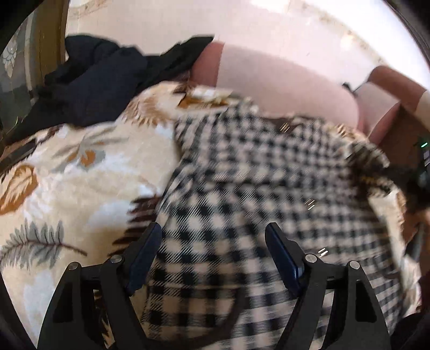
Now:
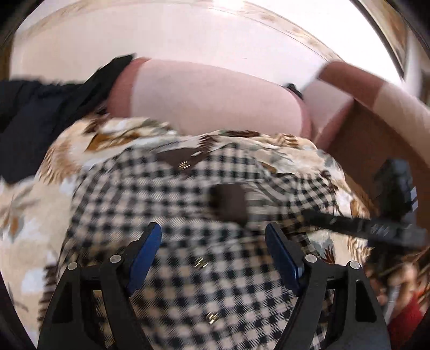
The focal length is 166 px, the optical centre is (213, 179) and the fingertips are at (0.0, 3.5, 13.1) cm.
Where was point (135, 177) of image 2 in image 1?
[242, 131]
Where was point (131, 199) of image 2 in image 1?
[240, 147]
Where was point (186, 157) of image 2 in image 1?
[286, 122]
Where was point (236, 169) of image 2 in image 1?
[321, 140]
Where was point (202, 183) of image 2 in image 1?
[300, 144]
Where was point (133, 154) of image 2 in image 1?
[240, 112]
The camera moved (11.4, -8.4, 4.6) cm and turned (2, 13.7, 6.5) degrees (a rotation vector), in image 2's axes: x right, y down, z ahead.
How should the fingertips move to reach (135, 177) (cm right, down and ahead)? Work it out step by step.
Match in image 1: (242, 131)
Lens distortion: too large to triangulate
Depth by eye ~ 27.8 cm
Right of the camera ~ -14.2 cm
Down from the camera ~ -0.4 cm
From the fingertips = (right, down, depth) - fingertips = (-14.2, -0.4, 27.8) - (0.0, 3.5, 13.1) = (-14.2, -3.9, 14.7) cm
If I closed now, would that point be between the fingertips? no
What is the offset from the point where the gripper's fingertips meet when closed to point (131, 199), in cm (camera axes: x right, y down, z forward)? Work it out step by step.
Match in image 1: (240, 147)
Lens distortion: too large to triangulate
Depth by eye ~ 24.4 cm
Right of the camera ~ -13.2 cm
Down from the camera ~ 3.2 cm
From the fingertips = (right, down, depth) - fingertips = (-13.2, 3.2, 24.4) - (0.0, 3.5, 13.1) = (-13.2, -0.3, 11.3) cm
If I closed now, would that point be between the fingertips? no
